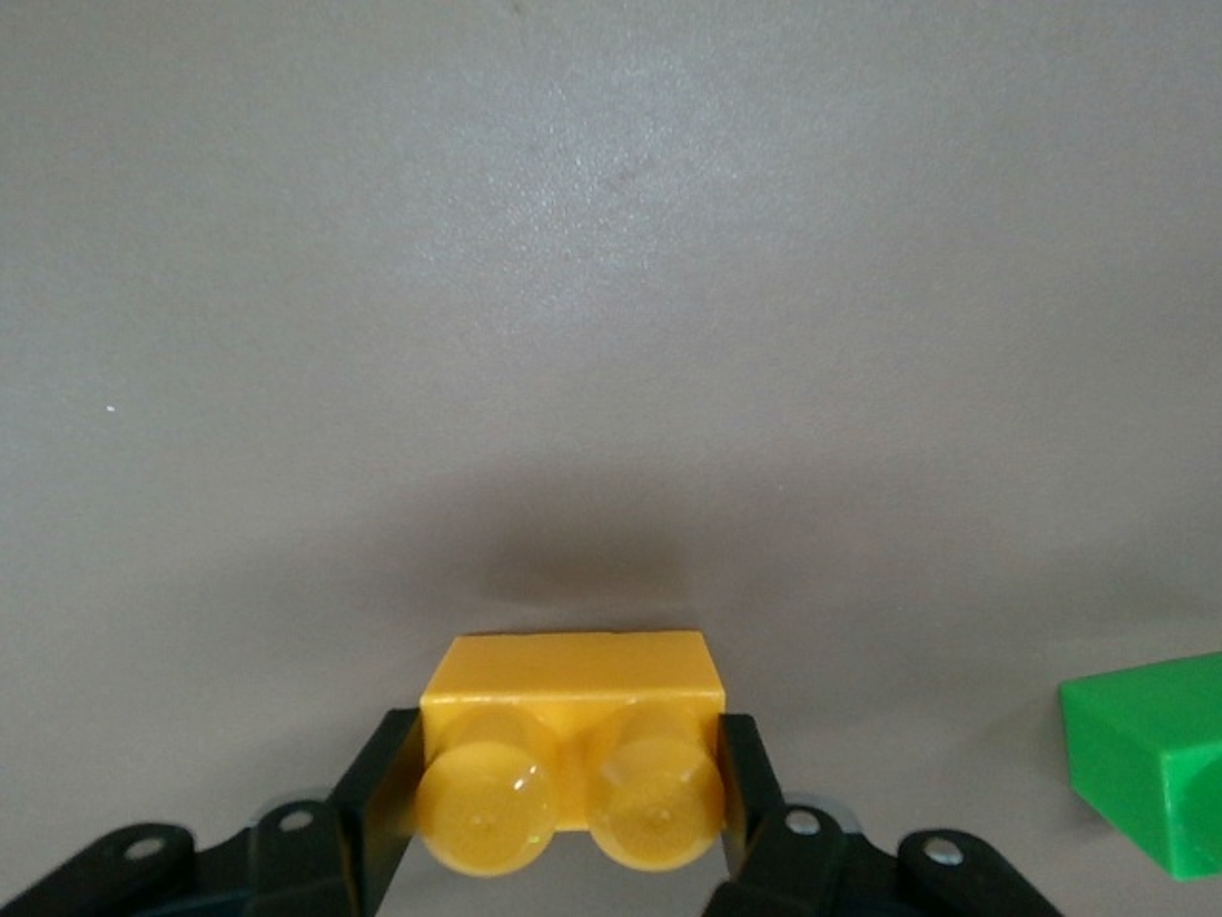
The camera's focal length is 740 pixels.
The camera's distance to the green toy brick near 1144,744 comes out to 16.4 cm.
